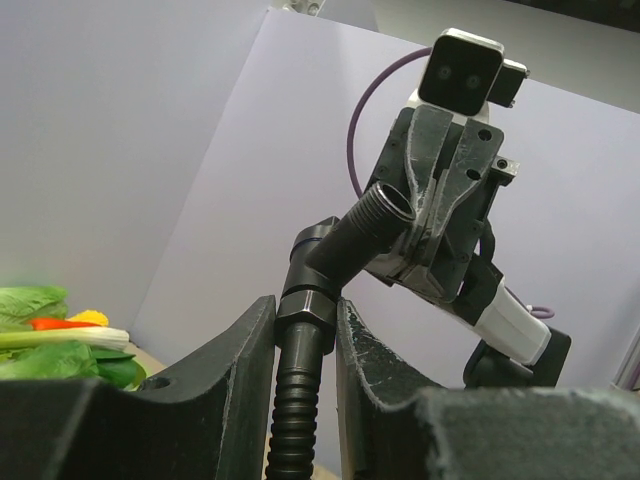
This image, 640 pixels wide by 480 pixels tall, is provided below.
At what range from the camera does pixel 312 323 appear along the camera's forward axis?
0.14m

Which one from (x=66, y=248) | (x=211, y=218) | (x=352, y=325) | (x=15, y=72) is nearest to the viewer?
(x=352, y=325)

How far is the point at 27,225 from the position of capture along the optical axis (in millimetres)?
662

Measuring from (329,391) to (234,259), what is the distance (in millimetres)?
386

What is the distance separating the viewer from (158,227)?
3.185 ft

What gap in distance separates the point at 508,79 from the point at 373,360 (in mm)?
224

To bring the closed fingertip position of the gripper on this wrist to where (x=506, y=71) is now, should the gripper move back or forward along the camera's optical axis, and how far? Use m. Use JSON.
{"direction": "forward", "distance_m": 0.090}

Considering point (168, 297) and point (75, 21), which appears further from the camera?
point (168, 297)

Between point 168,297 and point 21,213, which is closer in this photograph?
point 21,213

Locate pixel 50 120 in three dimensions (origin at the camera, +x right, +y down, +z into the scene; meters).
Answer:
(-0.451, -0.201, 0.630)

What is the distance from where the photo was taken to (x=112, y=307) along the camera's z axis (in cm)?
93.6

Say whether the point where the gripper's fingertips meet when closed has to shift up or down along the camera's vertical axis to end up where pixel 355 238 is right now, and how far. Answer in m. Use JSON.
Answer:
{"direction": "up", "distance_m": 0.026}

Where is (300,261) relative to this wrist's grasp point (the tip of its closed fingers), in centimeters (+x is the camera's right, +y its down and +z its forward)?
(-0.2, -1.7, 1.1)

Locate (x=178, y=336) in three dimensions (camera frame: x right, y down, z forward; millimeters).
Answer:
(-379, 239, 995)

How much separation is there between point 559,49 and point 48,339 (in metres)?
2.71

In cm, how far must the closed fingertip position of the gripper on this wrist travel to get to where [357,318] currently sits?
3.1

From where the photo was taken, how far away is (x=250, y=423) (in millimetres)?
94

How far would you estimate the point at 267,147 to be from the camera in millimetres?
954

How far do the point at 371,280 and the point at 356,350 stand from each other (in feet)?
2.55

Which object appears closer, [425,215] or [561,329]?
[425,215]

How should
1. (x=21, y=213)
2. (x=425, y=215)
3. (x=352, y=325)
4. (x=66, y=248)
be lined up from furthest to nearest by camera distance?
(x=66, y=248) > (x=21, y=213) > (x=425, y=215) > (x=352, y=325)

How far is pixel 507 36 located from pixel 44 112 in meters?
2.49

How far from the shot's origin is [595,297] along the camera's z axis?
29.22 inches

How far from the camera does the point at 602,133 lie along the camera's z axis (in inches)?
29.57

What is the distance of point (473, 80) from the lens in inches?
9.33

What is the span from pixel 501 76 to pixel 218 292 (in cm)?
85.5

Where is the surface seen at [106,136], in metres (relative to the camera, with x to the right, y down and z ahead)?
(-0.418, -0.203, 0.733)
